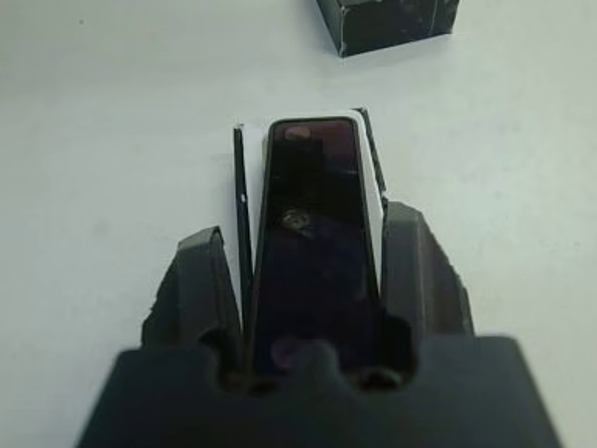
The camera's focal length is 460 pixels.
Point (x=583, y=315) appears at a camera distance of 14 cm.
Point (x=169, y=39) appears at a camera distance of 22 cm.
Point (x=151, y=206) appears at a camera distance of 18 cm.
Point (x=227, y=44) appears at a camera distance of 22 cm.
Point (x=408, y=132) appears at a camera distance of 18 cm.
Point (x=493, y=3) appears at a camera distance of 22 cm.
